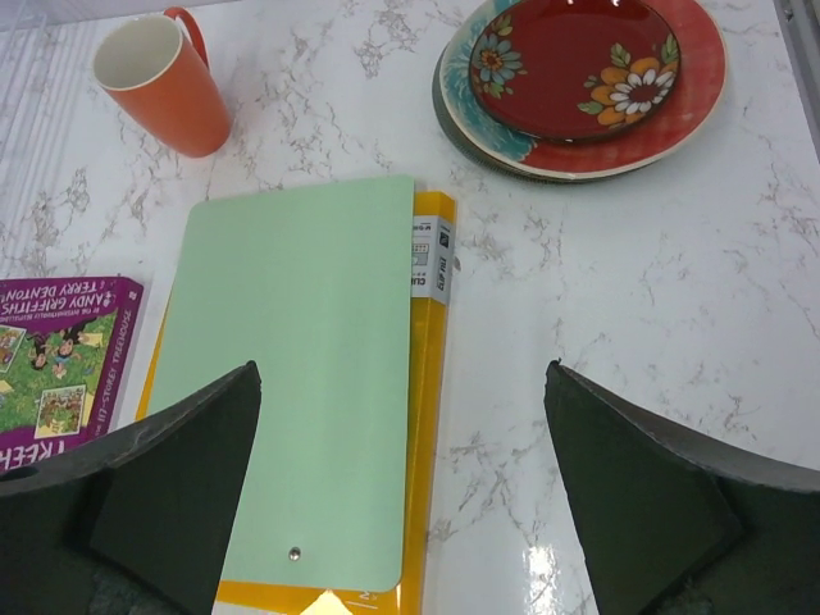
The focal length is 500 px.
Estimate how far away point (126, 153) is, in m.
0.51
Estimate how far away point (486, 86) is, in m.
0.40
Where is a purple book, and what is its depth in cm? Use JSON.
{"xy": [67, 327], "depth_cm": 41.4}
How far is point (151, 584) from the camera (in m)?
0.09
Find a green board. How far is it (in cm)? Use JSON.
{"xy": [291, 285], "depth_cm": 40.6}
